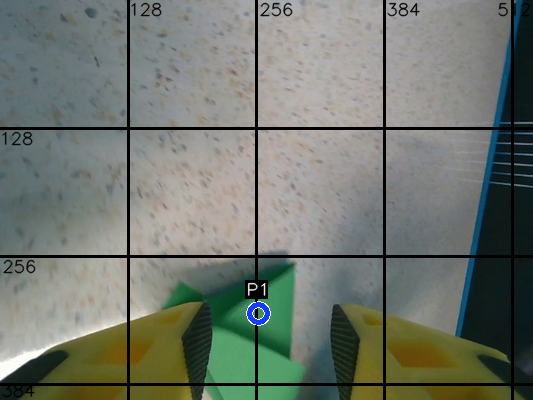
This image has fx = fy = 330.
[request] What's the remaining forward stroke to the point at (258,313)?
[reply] 5.6 cm
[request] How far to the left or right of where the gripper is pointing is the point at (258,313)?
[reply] left by 0.6 cm
